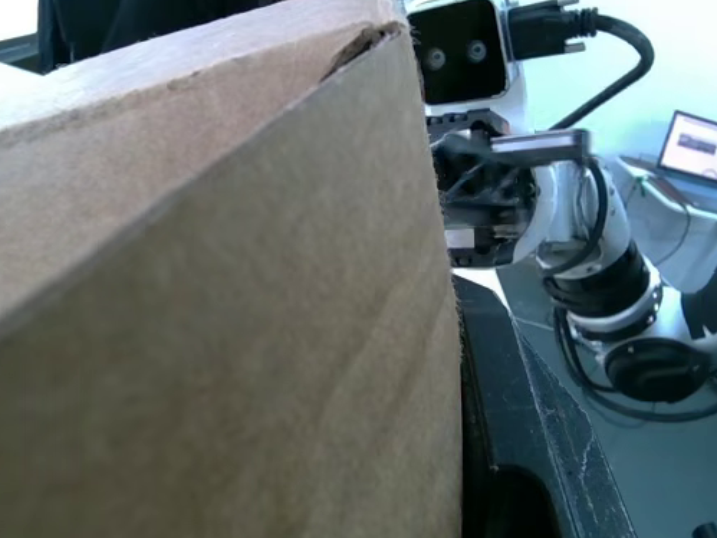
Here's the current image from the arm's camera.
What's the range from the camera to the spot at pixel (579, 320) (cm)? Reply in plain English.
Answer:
The spot at pixel (579, 320) is at a depth of 38 centimetres.
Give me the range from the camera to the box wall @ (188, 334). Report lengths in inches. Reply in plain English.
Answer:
In camera coordinates, the box wall @ (188, 334) has a depth of 2 inches.
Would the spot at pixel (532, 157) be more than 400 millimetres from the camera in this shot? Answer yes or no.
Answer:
no
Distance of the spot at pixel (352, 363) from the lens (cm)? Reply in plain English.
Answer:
The distance between the lens and the spot at pixel (352, 363) is 6 centimetres.
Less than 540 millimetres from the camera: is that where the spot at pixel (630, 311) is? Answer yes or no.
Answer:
yes
